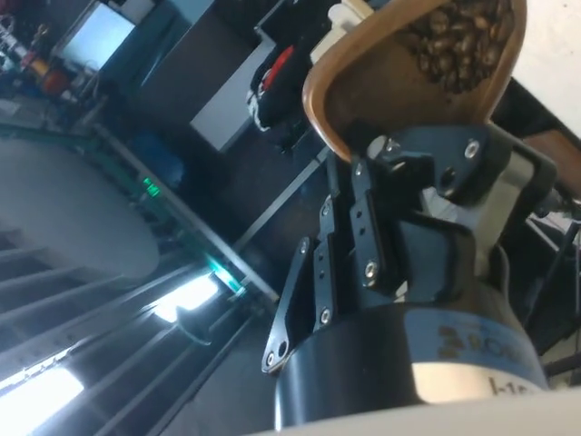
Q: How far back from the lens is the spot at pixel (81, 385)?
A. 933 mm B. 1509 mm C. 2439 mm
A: C.
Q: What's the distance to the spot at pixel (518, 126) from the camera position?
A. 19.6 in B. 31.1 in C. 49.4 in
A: C.
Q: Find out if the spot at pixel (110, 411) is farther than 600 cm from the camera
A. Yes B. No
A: B.
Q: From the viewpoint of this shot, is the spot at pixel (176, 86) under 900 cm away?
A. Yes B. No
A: A.
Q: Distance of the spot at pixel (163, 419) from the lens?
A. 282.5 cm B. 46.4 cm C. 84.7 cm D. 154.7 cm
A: A.
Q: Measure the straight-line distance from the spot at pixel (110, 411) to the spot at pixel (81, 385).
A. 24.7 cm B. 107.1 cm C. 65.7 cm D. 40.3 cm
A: A.
